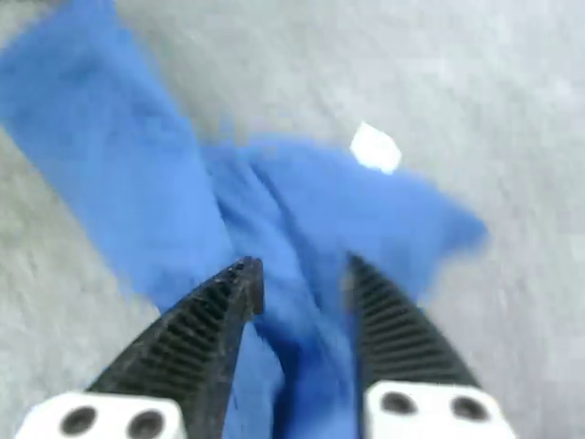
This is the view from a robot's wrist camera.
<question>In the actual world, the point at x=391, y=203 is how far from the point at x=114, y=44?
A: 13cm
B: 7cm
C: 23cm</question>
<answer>A</answer>
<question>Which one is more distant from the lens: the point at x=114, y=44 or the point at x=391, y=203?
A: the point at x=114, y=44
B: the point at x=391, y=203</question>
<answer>B</answer>
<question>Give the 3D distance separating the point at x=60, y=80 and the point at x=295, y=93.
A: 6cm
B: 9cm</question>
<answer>B</answer>
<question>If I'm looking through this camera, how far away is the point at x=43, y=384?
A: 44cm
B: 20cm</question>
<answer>B</answer>
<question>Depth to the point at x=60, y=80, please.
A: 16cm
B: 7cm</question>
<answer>A</answer>
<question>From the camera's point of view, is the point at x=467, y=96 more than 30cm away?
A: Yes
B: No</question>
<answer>B</answer>
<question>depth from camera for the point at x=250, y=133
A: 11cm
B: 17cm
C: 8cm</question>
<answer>B</answer>
